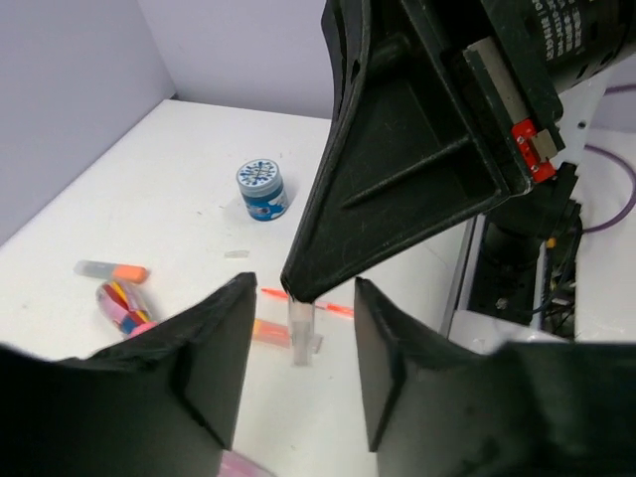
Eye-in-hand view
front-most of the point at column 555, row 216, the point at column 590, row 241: point at column 555, row 216
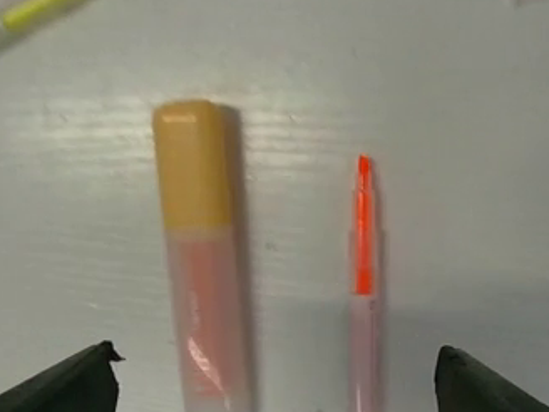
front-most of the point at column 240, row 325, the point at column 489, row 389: point at column 489, row 389
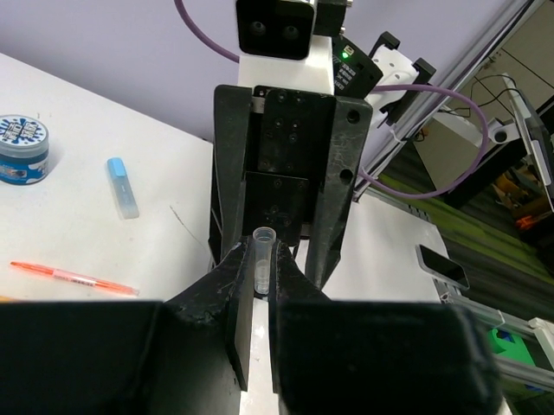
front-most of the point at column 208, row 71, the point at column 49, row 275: point at column 49, row 275
